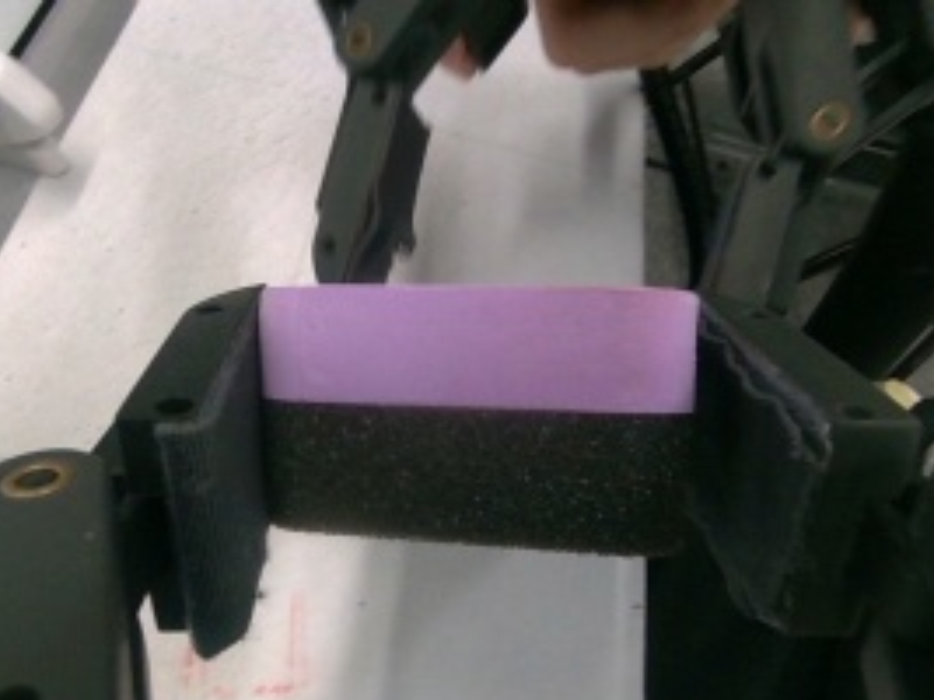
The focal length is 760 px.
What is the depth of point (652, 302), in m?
0.09
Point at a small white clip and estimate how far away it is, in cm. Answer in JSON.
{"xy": [12, 141], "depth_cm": 21.1}
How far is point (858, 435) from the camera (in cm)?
7.6
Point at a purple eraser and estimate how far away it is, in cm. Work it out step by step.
Pixel: (369, 344)
Opposite edges: (264, 350), (694, 350)
Size in the image = 694 - 264 = 430 px
Real size ~ 5.5 cm
Depth = focal length * real size / size in the image = 760 * 5.5 / 430 = 9.7 cm
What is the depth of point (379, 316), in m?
0.10
